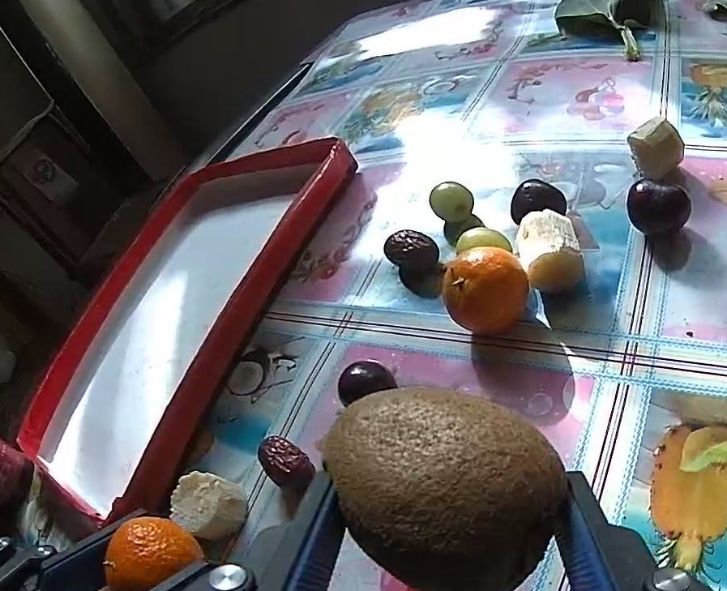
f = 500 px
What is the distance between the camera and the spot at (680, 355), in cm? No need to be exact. The spot at (680, 355) lies at roughly 16 cm from the camera.
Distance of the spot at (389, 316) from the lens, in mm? Along the camera's viewing axis, the spot at (389, 316) is 252 mm out.
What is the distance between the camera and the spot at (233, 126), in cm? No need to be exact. The camera is separated from the spot at (233, 126) by 60 cm.
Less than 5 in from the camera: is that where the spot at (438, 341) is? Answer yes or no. no
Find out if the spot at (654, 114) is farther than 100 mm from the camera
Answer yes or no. yes
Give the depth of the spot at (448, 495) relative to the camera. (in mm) The camera is separated from the spot at (448, 495) by 90 mm.
